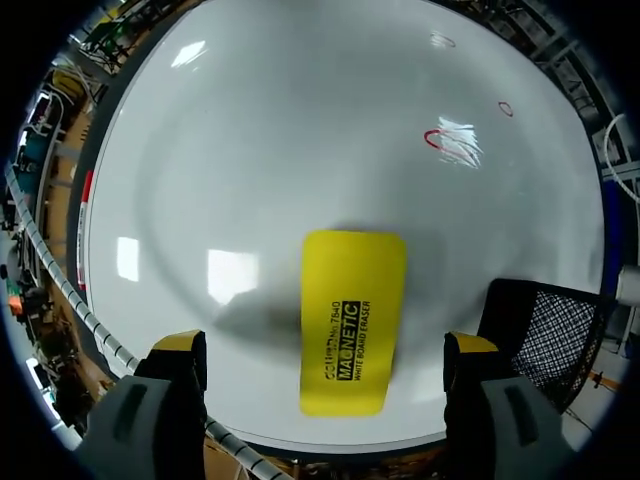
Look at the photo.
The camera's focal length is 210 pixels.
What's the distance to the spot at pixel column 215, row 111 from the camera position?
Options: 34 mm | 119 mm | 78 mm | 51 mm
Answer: 119 mm
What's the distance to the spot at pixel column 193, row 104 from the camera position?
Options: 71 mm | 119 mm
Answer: 119 mm
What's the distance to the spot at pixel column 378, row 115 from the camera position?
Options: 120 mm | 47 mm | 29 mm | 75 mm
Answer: 120 mm
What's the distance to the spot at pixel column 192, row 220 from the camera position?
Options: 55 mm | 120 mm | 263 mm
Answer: 120 mm
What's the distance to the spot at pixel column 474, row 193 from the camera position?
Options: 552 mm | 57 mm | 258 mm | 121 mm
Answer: 121 mm
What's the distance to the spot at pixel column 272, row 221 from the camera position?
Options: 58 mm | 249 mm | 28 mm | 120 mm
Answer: 120 mm
